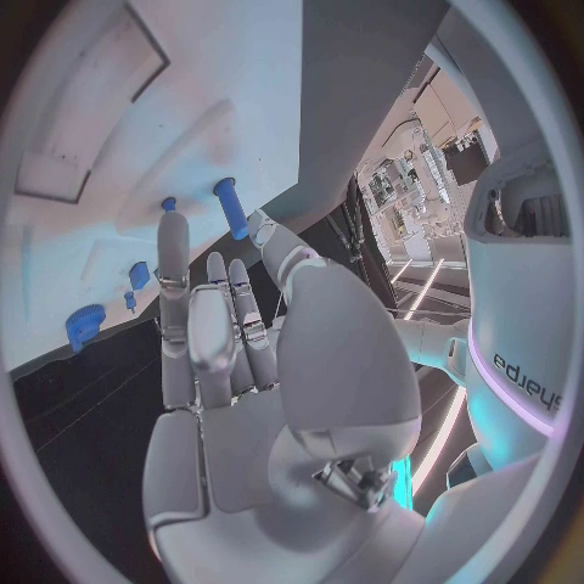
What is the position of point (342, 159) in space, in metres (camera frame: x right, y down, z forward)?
(0.095, -0.177, 0.234)

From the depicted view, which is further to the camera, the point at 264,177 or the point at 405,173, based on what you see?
the point at 405,173

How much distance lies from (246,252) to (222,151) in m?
0.328

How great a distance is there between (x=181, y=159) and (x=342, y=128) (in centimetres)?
17.5

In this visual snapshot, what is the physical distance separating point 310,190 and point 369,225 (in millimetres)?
1341

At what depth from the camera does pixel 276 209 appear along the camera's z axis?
0.285m

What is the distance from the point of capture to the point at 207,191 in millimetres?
128

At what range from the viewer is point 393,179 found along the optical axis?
2.704 meters

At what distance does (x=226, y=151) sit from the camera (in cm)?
10.3

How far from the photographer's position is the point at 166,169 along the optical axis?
0.078m

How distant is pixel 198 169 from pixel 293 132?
0.089 meters

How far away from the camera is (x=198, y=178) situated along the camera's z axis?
108 mm

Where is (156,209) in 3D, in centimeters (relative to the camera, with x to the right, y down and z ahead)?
(-10.4, -5.2, 10.1)

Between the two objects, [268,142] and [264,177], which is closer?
[268,142]

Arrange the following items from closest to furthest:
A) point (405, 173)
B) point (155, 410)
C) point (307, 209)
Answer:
point (307, 209)
point (155, 410)
point (405, 173)

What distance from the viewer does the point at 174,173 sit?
0.086 meters

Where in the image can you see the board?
[110,135]

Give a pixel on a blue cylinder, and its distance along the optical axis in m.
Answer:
(232, 207), 0.129 m

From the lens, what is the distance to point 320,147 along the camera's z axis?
0.174 m
